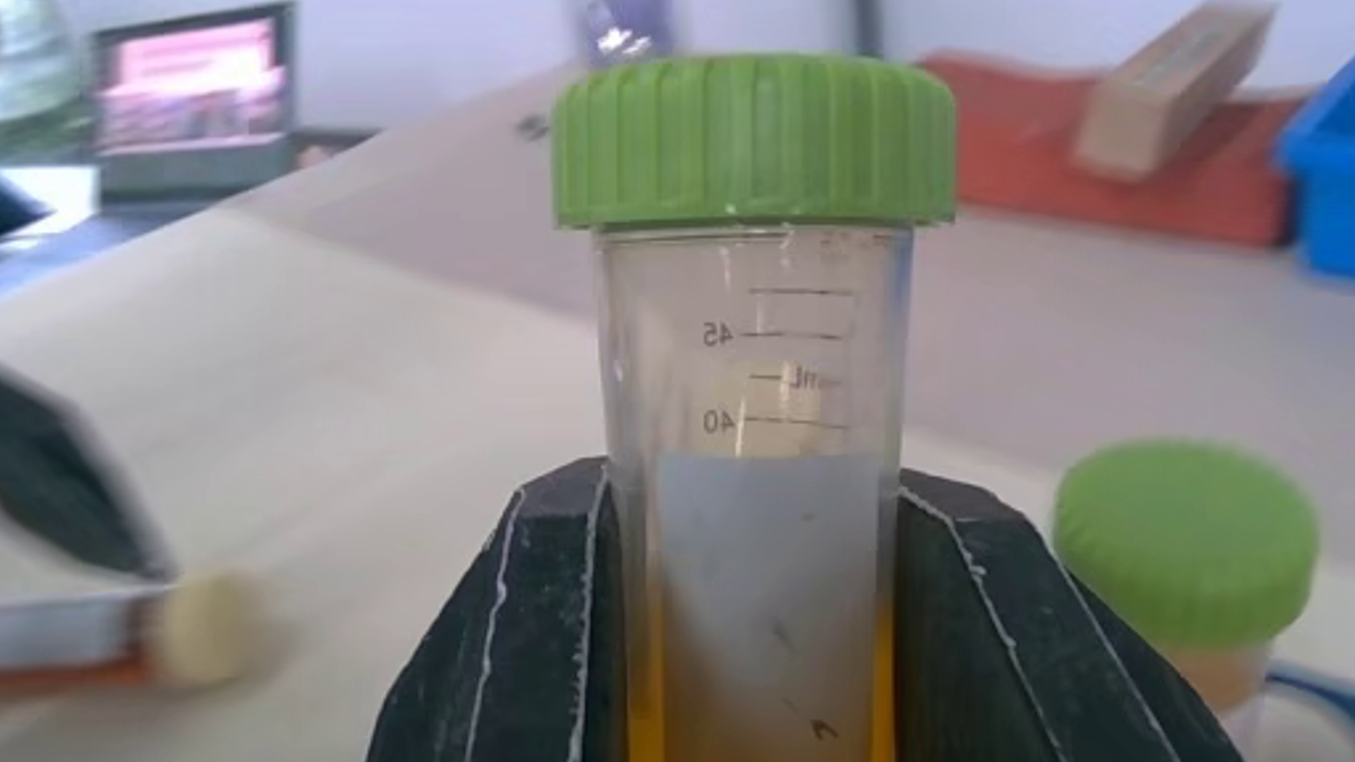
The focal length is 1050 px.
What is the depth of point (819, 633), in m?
0.081
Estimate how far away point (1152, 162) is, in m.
0.429
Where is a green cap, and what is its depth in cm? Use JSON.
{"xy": [729, 136], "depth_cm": 7.4}
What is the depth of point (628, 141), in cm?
7.7
